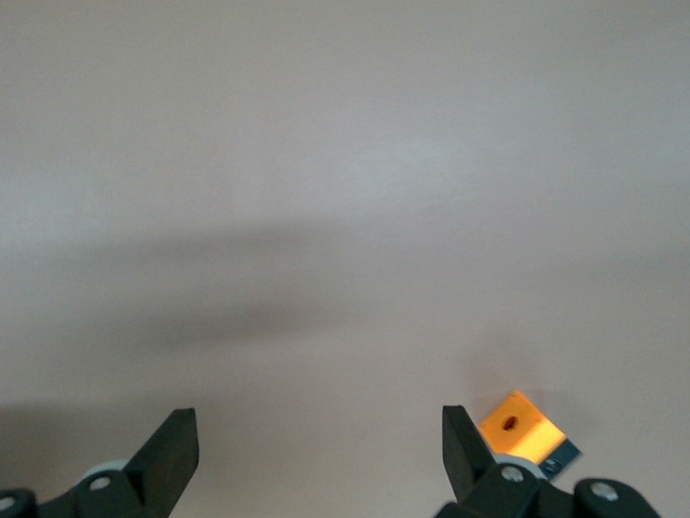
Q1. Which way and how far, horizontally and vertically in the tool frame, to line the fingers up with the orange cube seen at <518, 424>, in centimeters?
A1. Move the gripper 21.5 cm right and 17.0 cm down.

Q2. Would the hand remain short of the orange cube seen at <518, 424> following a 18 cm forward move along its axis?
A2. yes

